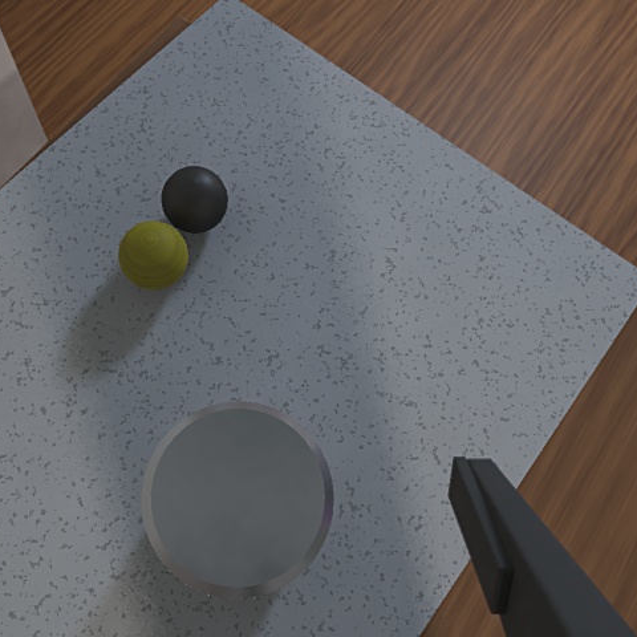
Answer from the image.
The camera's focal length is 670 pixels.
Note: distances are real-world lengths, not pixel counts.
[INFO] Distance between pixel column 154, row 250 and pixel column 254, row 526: 0.174m
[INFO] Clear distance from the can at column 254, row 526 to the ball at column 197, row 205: 0.127m
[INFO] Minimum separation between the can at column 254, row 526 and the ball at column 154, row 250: 0.095m
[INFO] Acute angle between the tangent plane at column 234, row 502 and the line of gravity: 90°
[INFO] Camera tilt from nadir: 22°
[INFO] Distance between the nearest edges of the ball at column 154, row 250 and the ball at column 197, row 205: 0.004m
